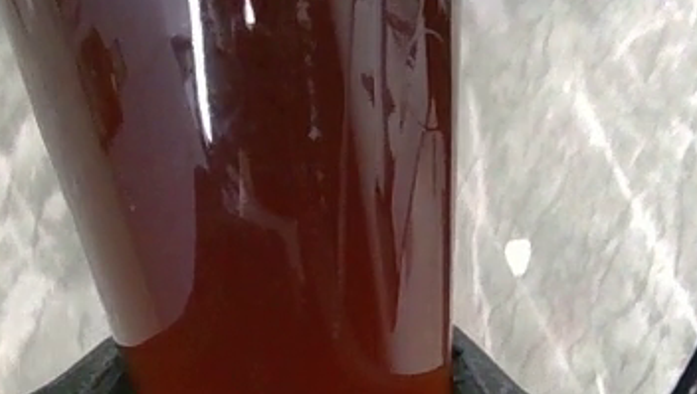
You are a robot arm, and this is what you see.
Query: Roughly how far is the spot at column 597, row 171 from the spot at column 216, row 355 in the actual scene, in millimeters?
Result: about 210mm
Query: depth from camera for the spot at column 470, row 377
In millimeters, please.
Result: about 111mm
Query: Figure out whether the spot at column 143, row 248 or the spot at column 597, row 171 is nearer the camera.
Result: the spot at column 143, row 248
